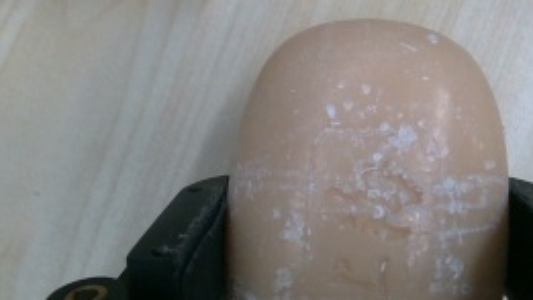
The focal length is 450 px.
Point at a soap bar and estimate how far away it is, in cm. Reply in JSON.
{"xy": [368, 182], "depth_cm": 7.4}
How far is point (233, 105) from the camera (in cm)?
12.6
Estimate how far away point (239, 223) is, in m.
0.080
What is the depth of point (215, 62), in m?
0.126
